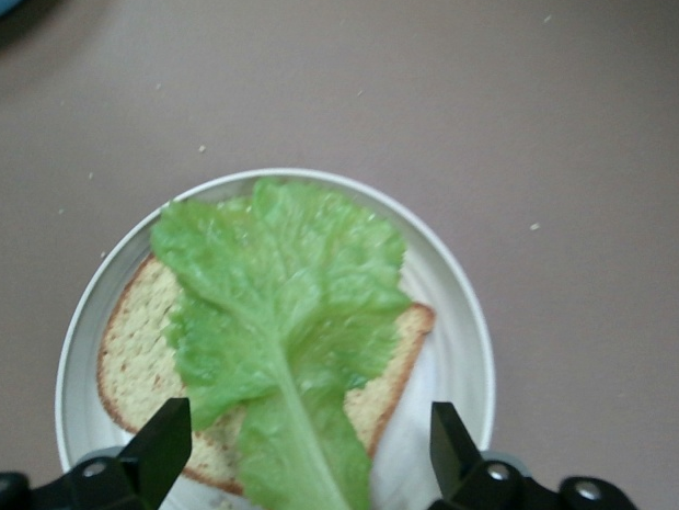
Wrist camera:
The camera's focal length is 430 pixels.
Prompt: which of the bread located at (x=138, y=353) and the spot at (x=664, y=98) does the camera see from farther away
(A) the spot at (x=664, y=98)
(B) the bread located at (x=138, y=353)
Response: (A) the spot at (x=664, y=98)

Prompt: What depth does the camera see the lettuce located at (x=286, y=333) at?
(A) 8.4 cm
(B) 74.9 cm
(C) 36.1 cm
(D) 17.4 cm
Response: (D) 17.4 cm

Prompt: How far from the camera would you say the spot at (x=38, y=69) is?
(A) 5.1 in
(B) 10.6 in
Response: (B) 10.6 in

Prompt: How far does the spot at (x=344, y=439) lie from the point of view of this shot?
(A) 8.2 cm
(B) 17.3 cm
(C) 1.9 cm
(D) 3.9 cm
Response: (B) 17.3 cm

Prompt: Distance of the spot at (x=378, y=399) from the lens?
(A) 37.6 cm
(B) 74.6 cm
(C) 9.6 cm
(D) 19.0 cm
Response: (D) 19.0 cm

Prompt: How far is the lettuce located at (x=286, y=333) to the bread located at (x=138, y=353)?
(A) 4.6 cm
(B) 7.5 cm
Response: (B) 7.5 cm

